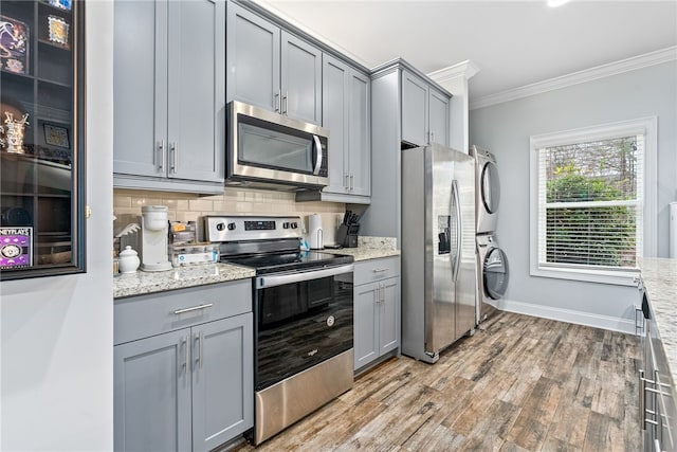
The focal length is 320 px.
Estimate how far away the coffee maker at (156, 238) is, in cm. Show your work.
Endpoints: (156, 205), (156, 271)
Real span ~ 34.1 cm
Apparent span = 271 - 205 = 66 px
Depth = focal length * real span / apparent span = 320 * 34.1 / 66 = 165.3 cm
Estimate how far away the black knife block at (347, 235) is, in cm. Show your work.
Endpoints: (348, 224), (348, 247)
Real span ~ 21.2 cm
Apparent span = 247 - 224 = 23 px
Depth = focal length * real span / apparent span = 320 * 21.2 / 23 = 295.0 cm
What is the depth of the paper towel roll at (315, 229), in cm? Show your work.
Endpoints: (312, 214), (316, 249)
Real span ~ 30.6 cm
Apparent span = sqrt((316 - 312)**2 + (249 - 214)**2) = 35 px
Depth = focal length * real span / apparent span = 320 * 30.6 / 35 = 279.8 cm
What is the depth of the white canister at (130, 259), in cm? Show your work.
Endpoints: (128, 245), (128, 274)
Real span ~ 14.0 cm
Apparent span = 274 - 245 = 29 px
Depth = focal length * real span / apparent span = 320 * 14.0 / 29 = 154.5 cm
